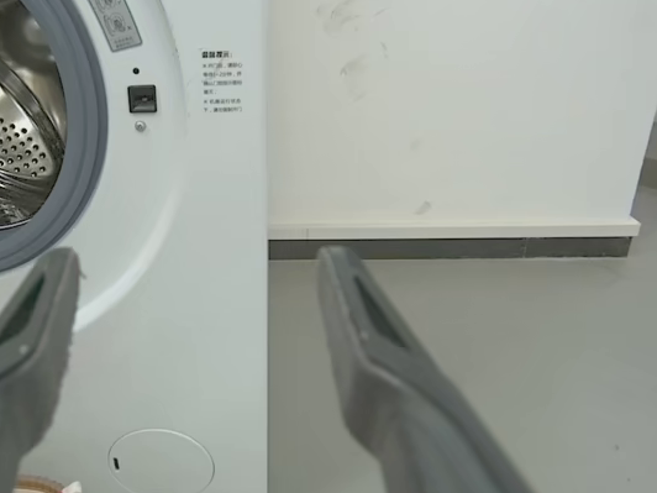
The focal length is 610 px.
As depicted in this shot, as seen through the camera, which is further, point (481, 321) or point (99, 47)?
point (481, 321)

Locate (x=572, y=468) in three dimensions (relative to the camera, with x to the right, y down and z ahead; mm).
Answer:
(284, 266, 810)

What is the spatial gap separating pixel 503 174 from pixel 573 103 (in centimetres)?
15.8

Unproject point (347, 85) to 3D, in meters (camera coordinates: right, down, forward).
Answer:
(0.028, -0.273, 1.063)

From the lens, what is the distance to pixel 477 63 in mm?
1070

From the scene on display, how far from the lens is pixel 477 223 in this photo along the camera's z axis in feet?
3.956

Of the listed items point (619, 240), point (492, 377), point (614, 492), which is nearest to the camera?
point (614, 492)

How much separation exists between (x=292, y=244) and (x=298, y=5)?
1.427 feet

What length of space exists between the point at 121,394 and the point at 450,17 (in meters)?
0.788

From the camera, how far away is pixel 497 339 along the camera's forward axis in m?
1.024

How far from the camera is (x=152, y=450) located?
622 millimetres

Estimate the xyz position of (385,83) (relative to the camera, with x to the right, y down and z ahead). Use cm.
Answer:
(9.1, -27.5, 106.8)

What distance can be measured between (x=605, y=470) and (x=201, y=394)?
1.678ft

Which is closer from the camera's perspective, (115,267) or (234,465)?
(115,267)

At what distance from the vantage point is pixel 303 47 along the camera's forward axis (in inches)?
40.38

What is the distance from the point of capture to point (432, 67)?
3.492 feet

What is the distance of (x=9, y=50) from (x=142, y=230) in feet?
1.532

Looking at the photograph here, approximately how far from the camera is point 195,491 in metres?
0.658

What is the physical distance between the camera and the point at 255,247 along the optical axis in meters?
0.514

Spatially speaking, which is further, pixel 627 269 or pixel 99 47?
pixel 627 269

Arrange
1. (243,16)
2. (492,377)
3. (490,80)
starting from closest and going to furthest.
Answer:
(243,16) → (492,377) → (490,80)

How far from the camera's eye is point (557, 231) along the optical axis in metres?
1.220

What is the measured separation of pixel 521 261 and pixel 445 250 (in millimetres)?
141
